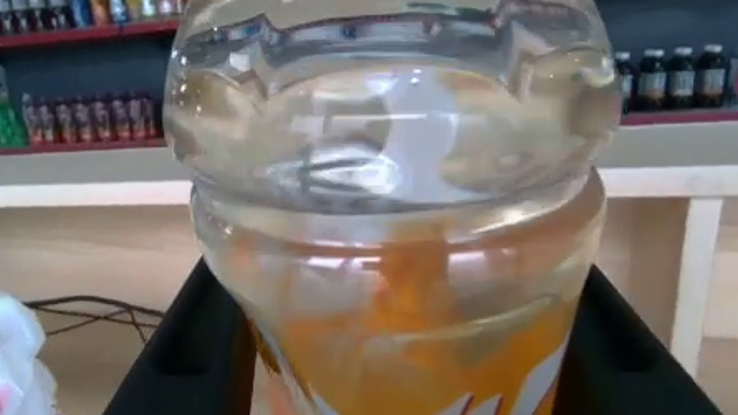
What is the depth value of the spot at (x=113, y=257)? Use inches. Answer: 21
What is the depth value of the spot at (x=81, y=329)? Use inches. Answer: 21
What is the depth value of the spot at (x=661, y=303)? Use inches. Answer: 14
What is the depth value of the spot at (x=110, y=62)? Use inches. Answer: 74
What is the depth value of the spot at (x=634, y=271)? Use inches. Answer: 17
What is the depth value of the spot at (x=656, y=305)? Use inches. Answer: 15
